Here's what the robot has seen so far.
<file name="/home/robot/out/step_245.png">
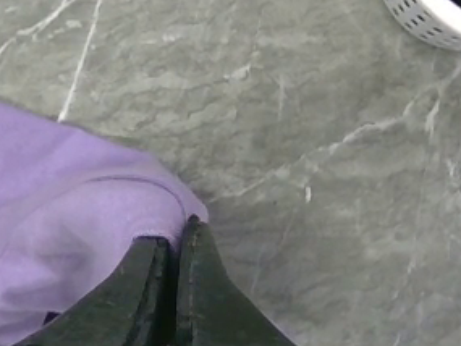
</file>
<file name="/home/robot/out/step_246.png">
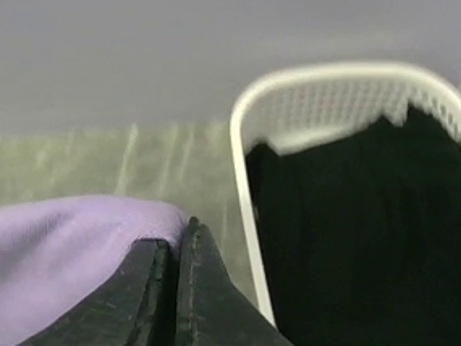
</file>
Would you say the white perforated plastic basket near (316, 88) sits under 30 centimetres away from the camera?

no

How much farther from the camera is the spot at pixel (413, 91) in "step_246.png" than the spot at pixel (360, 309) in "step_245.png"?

28 centimetres

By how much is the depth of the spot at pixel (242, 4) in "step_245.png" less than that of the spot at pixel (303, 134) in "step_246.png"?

30 centimetres

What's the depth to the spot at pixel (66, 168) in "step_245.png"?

about 37 centimetres

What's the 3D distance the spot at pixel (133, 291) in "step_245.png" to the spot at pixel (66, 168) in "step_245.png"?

about 28 centimetres

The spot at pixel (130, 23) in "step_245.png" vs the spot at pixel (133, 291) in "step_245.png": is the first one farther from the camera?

yes

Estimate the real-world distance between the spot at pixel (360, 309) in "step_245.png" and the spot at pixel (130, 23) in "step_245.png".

about 22 centimetres

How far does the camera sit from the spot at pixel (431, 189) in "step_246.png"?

about 63 centimetres

